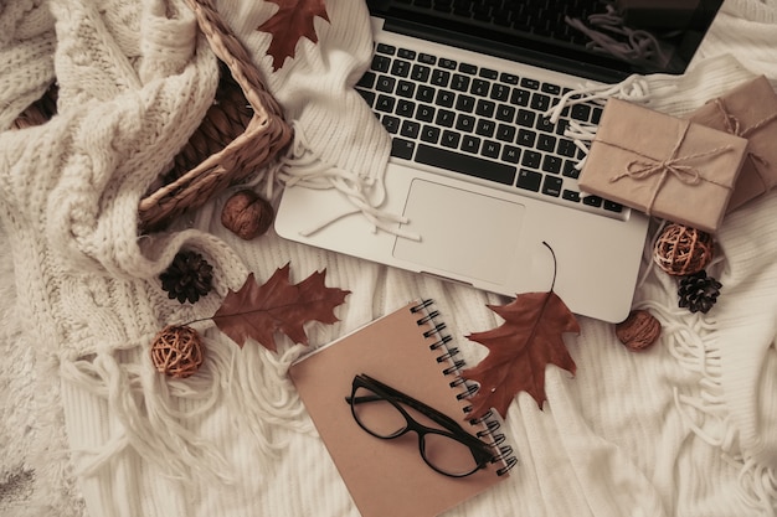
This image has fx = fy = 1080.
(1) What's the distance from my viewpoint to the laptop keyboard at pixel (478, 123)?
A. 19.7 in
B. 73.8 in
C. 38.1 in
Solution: C. 38.1 in
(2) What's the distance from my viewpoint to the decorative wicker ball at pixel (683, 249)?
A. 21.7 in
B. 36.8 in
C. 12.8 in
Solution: B. 36.8 in
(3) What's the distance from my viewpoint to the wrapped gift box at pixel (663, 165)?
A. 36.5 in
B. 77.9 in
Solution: A. 36.5 in
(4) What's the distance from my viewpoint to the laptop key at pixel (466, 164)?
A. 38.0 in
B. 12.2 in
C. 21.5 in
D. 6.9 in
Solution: A. 38.0 in
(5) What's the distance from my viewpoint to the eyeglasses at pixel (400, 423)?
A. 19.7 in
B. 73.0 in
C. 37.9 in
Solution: C. 37.9 in
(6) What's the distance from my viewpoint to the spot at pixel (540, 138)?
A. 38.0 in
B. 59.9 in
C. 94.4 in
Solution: A. 38.0 in
